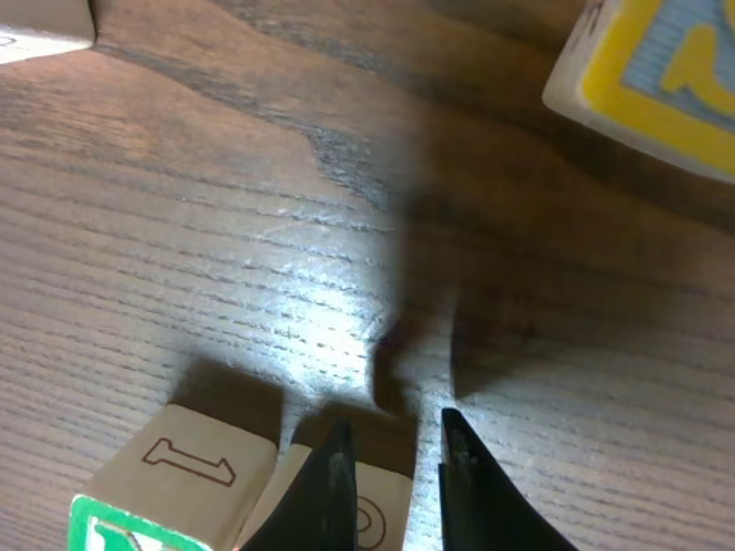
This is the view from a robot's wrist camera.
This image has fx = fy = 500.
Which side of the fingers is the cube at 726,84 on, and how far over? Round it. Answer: 4 cm to the right
